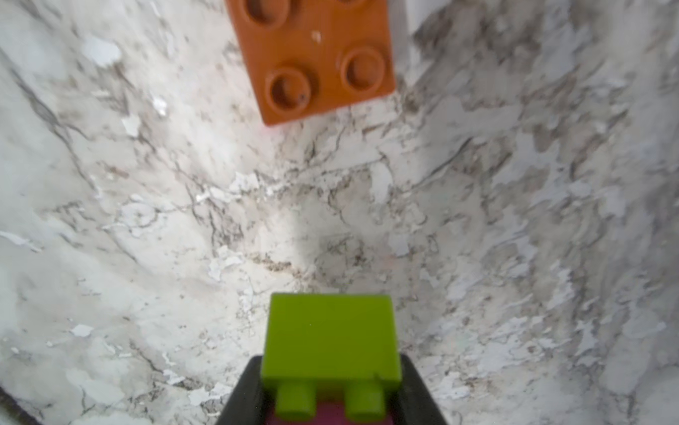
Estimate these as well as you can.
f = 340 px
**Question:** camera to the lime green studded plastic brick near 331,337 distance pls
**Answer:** 8.4 cm

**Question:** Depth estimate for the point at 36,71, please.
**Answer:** 8.0 cm

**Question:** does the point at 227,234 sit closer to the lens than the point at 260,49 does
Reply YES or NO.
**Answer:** NO

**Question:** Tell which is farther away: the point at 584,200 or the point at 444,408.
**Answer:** the point at 444,408

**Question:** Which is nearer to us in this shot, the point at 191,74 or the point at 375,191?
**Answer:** the point at 191,74

